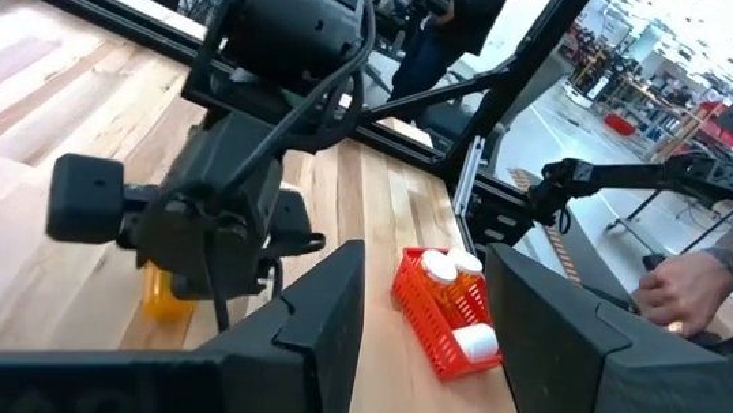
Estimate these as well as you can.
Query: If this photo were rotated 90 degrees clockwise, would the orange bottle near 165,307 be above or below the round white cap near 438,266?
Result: Above
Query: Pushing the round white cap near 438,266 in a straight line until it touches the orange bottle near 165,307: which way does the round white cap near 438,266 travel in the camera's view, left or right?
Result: Left
